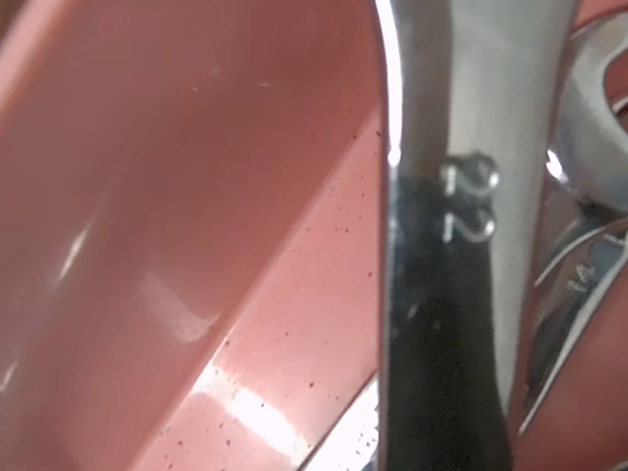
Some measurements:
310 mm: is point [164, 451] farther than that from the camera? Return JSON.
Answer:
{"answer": false}
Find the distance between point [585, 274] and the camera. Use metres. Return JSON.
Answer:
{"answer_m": 0.116}
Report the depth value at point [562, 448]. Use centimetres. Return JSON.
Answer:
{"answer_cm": 12.3}
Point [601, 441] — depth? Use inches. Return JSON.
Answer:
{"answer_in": 4.8}
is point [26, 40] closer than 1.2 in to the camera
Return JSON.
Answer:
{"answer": false}
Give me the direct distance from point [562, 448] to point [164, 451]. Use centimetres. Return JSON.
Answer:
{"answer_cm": 8.6}
